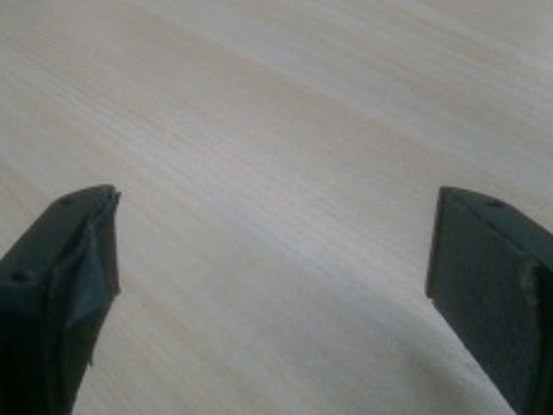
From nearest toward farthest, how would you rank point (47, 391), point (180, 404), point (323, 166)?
point (47, 391)
point (180, 404)
point (323, 166)

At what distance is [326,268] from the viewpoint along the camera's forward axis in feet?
0.469

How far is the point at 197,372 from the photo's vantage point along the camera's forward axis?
0.134 m

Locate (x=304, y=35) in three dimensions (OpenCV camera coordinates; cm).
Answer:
(0.9, -6.0, 18.4)

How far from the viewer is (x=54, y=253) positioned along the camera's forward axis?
7.1 centimetres

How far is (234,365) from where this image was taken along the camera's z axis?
134mm

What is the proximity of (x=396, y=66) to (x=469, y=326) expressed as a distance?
0.336 ft

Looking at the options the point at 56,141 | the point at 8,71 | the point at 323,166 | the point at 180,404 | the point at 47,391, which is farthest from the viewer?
the point at 8,71

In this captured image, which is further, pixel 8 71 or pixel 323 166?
pixel 8 71

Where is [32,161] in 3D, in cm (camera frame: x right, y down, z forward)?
(-8.6, -1.6, 17.7)

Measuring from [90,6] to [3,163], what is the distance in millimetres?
80

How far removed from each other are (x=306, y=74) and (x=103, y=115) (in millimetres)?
73

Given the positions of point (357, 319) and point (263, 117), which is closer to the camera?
point (357, 319)

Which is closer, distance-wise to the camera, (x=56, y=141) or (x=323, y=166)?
(x=323, y=166)

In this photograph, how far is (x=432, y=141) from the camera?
15.6 centimetres

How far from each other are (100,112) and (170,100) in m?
0.027

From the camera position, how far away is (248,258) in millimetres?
147

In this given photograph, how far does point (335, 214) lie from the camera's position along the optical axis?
0.492 feet

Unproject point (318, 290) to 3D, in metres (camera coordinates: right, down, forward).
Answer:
(0.011, 0.021, 0.140)

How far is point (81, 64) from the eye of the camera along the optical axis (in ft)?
0.645

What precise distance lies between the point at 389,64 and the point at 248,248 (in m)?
0.076

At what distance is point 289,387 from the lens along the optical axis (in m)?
0.130

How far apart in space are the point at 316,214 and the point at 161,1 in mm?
117
